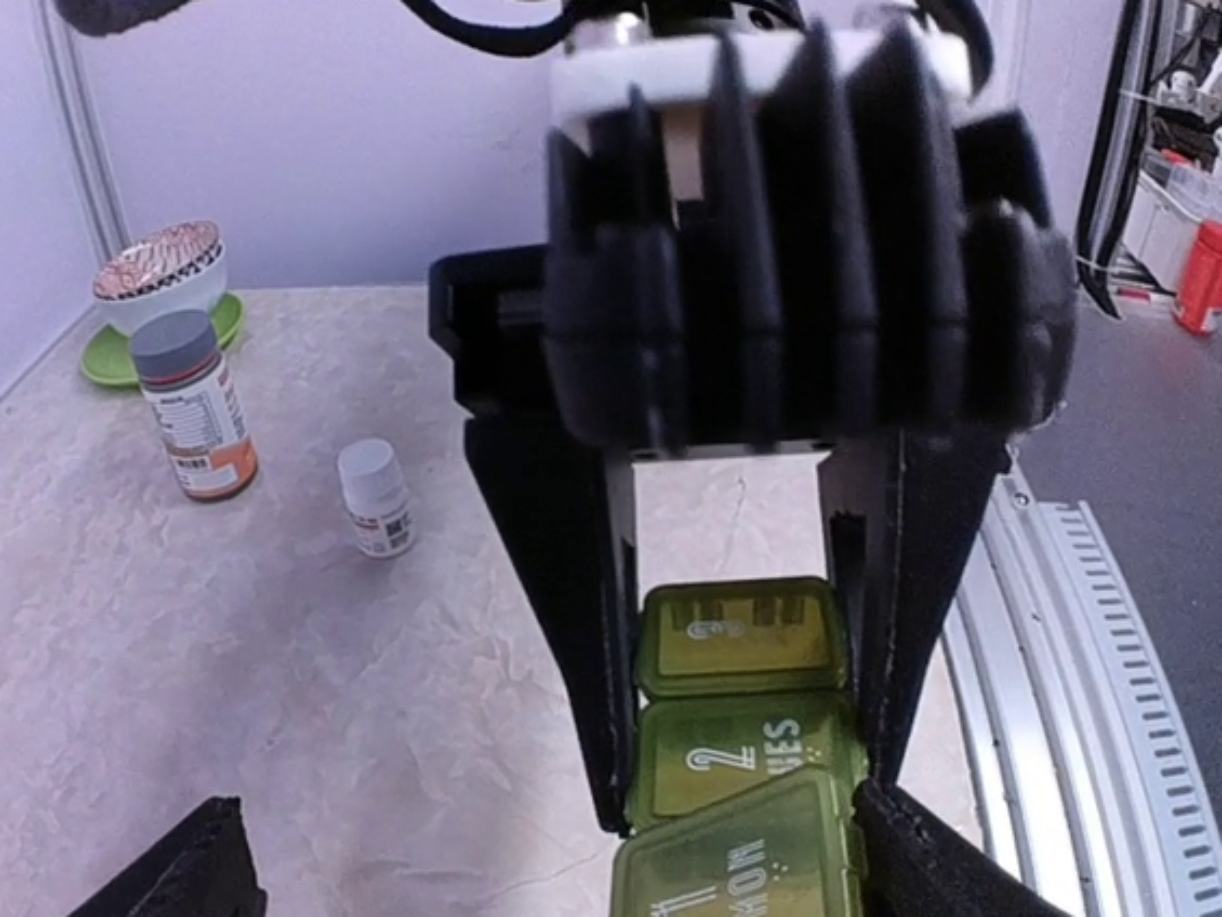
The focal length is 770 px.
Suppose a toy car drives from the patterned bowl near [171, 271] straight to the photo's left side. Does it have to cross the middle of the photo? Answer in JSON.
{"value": "no"}
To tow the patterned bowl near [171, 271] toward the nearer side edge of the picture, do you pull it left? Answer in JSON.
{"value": "yes"}
